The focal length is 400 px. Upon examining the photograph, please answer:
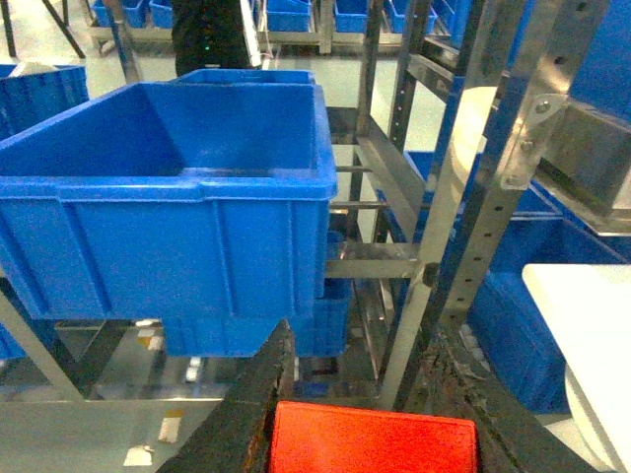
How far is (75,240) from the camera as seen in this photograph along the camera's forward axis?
36.0cm

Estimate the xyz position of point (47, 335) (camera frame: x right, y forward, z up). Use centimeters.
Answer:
(-49.8, 70.0, -16.5)

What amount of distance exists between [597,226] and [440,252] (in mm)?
199

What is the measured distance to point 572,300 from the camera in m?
0.451

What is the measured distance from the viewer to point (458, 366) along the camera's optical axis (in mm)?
78

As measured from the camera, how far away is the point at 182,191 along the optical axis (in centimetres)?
32.9

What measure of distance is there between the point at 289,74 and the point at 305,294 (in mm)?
857

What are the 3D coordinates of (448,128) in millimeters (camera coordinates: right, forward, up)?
(143, 457, 135)

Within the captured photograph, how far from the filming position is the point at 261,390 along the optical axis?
71 mm

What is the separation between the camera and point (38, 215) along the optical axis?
1.140ft

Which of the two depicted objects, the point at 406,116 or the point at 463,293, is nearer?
the point at 463,293

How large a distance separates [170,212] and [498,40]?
0.357 metres

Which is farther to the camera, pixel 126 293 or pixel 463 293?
pixel 463 293

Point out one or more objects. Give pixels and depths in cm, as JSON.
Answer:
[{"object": "magnetic block", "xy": [376, 441], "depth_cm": 6.7}]

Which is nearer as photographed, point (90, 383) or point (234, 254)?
point (234, 254)

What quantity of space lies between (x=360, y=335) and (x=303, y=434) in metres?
1.231

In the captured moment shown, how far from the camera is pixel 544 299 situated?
1.496ft

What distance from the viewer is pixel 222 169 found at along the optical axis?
31.72 inches
